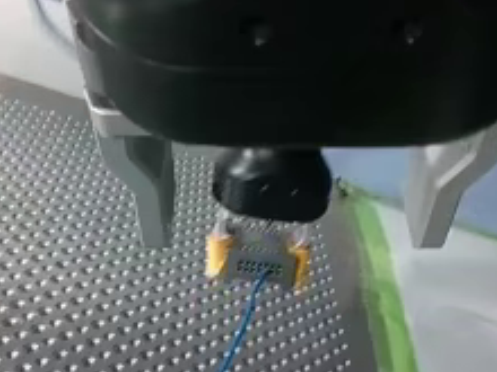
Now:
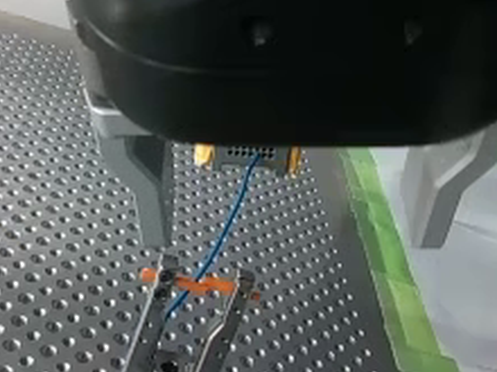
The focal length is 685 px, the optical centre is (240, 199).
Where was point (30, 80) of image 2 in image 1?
[63, 160]
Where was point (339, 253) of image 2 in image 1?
[349, 349]
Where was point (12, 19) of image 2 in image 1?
[49, 93]
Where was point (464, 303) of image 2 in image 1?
out of view
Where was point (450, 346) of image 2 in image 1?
out of view
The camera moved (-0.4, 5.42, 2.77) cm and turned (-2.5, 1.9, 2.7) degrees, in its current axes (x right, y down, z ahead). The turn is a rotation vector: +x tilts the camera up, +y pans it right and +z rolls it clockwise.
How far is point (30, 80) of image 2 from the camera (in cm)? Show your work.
Same point in image 1: (63, 160)
Lens distortion: small
Corrected for the turn = (63, 160) rotated by (2.5, -1.9, -2.7) degrees = (36, 138)
Disparity in y = 138 − 80 = 58 px
Pixels from centre = 138 − 199 = -61 px
Depth = (focal length × move down − pixels from centre × move ahead) / disparity = (685 × 5.42 − (-61) × 2.77) / 58 = (3712.7 − (-168.97)) / 58 = 3881.67 / 58 = 66.9 cm
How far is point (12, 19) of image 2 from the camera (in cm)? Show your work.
Same point in image 1: (49, 93)
Lens distortion: small
Corrected for the turn = (49, 93) rotated by (2.5, -1.9, -2.7) degrees = (17, 71)
Disparity in y = 71 − 19 = 52 px
Pixels from centre = 71 − 199 = -128 px
Depth = (focal length × move down − pixels from centre × move ahead) / disparity = (685 × 5.42 − (-128) × 2.77) / 52 = (3712.7 − (-354.56)) / 52 = 4067.26 / 52 = 78.2 cm
